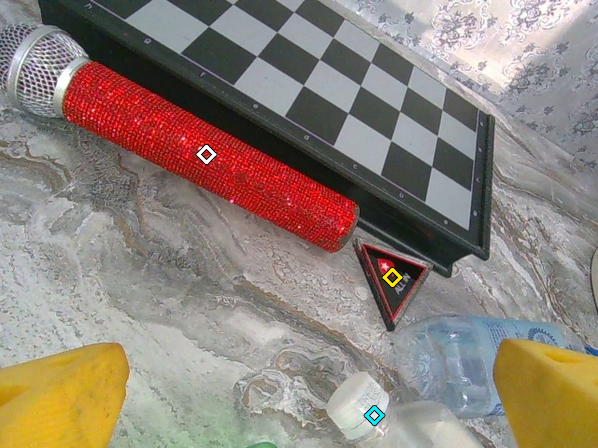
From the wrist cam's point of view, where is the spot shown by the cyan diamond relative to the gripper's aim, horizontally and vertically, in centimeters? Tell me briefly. About 3.3 centimetres to the right and 9.0 centimetres down.
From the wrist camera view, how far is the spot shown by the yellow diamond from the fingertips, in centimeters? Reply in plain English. About 18.6 centimetres from the spot shown by the yellow diamond.
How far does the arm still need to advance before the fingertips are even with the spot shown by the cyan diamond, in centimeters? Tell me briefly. 5.2 centimetres in the pointing direction.
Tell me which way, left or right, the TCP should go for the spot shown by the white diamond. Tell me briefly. Confirmed: left.
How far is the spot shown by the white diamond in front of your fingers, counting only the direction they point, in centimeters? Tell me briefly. About 14.4 centimetres along the axis.
